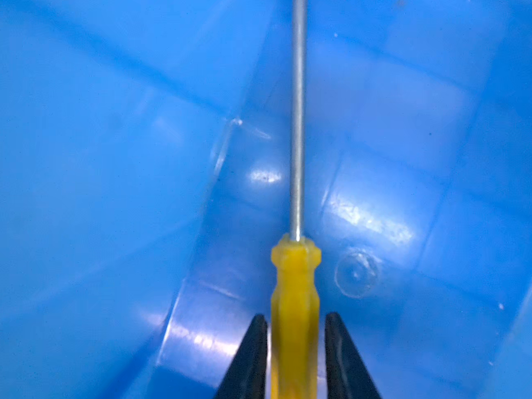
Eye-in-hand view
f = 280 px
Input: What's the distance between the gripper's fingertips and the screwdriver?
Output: ~0.027 m
